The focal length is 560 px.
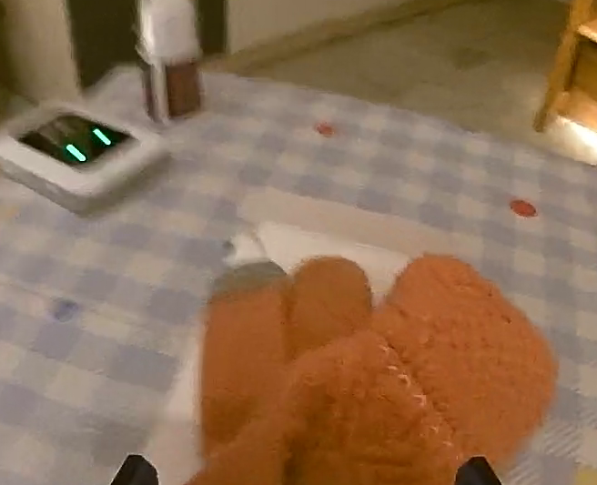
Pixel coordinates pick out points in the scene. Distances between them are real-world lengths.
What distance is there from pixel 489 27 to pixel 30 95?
144.8 cm

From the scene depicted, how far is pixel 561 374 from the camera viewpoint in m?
0.20

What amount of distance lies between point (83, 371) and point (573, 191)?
266 millimetres

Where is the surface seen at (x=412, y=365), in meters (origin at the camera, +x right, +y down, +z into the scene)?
(0.027, 0.029, 0.129)

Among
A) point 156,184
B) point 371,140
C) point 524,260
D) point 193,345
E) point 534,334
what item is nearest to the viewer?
point 534,334

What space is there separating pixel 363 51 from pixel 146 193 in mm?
1342

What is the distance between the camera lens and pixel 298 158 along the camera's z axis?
28.9 centimetres

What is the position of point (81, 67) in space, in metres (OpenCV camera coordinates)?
(-0.408, -0.344, 0.981)

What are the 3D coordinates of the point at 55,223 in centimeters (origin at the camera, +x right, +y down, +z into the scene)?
(-11.3, -1.2, 24.5)

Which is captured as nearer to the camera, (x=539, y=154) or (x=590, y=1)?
(x=539, y=154)

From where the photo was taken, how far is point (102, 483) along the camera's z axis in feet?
0.51

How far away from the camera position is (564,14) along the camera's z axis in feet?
6.85

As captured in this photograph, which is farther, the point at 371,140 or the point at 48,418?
the point at 371,140

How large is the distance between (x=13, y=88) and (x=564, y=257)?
52.08 inches

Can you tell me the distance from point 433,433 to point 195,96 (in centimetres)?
24.2

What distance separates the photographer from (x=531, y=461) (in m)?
0.17

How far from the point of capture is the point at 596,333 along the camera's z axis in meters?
0.21

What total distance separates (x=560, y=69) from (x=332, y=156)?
108.2cm

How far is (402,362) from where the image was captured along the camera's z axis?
0.13 m

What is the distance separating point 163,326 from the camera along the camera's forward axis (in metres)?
0.20

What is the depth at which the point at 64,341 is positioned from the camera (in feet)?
0.64

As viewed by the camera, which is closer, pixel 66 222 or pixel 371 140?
pixel 66 222

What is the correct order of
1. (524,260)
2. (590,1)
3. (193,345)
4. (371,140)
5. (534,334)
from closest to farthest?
1. (534,334)
2. (193,345)
3. (524,260)
4. (371,140)
5. (590,1)
